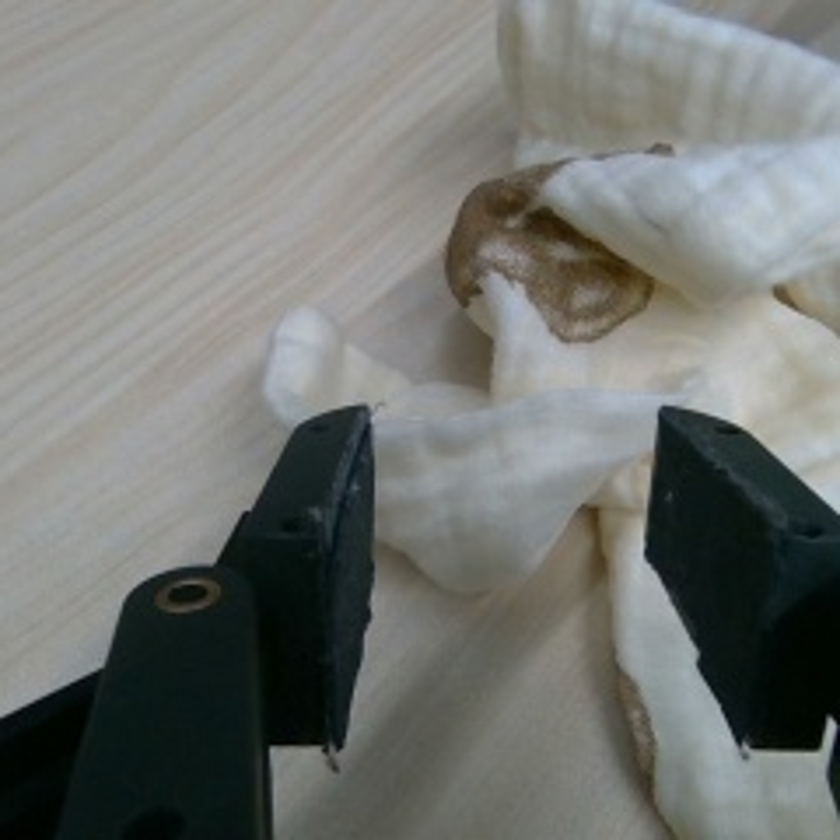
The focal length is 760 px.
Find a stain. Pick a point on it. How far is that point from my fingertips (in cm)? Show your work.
Where the fingertips would meet: pixel (513, 470), depth ≈ 11.4 cm
Stain: pixel (512, 239), depth ≈ 13.9 cm
Ahead = object depth - fingertip depth = 13.9 - 11.4 = 2.5 cm
Right of the fingertips ≈ 0.2 cm
Down from the fingertips ≈ -4.0 cm
Total distance = sqrt(ahead^2 + right^2 + down^2) = sqrt(2.5^2 + 0.2^2 + (-4.0)^2) = 4.7 cm
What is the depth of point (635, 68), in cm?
15.9
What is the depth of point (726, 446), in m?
0.09
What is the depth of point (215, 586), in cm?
6.8
